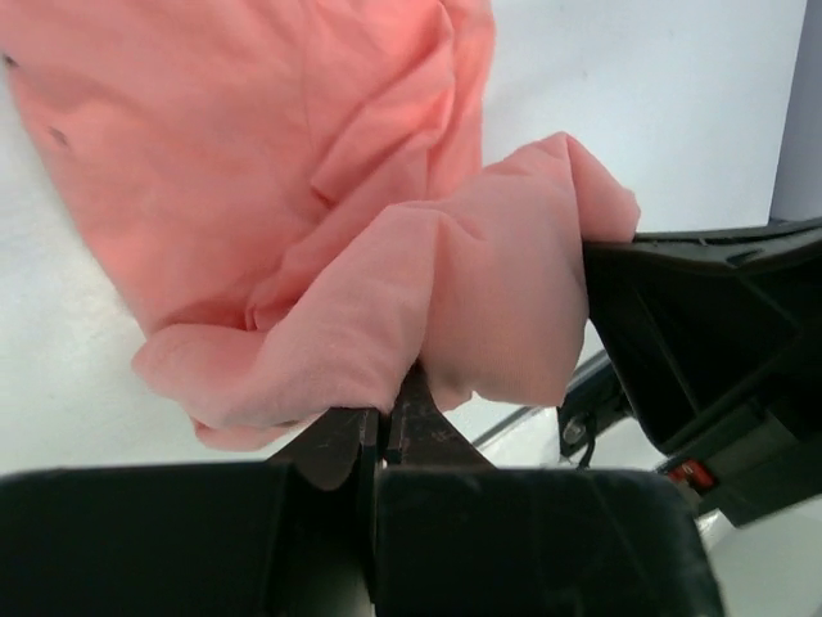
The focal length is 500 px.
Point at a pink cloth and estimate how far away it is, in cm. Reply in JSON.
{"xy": [263, 161], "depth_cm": 22.6}
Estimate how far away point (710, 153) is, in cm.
44.8
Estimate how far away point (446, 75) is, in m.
0.25
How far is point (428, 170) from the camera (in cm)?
26.9
